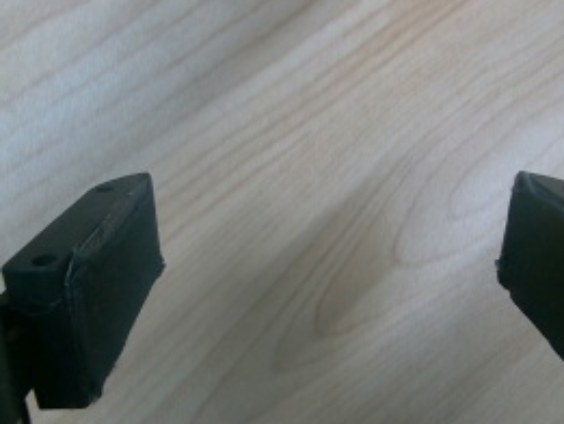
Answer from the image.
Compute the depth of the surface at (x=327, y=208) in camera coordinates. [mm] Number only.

133

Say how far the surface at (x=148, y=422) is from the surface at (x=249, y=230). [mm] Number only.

58

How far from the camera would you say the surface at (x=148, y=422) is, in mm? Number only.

127

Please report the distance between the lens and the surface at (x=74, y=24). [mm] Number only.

130

